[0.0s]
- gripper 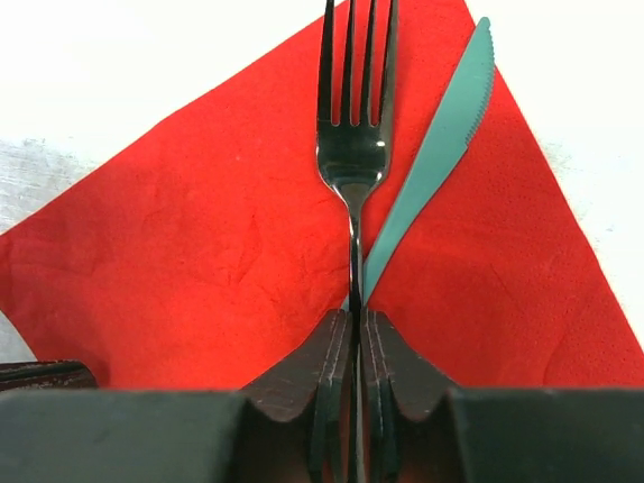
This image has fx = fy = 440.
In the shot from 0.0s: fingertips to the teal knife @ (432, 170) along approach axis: 31 mm
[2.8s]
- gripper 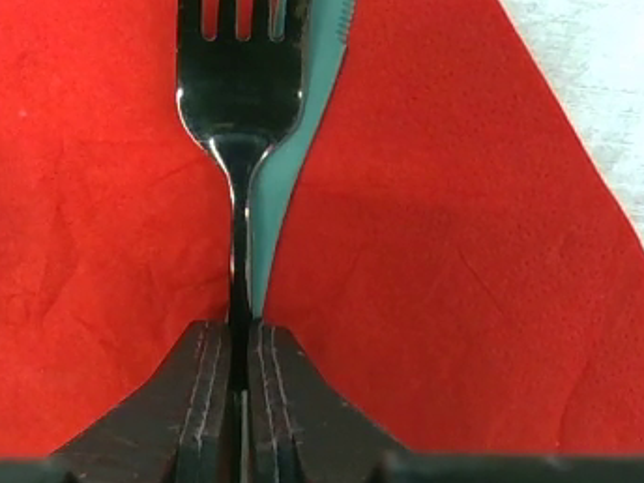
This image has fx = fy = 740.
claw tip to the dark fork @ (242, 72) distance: 51 mm
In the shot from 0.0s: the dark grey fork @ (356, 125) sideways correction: Right by 3 mm
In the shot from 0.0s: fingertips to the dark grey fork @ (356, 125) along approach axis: 38 mm
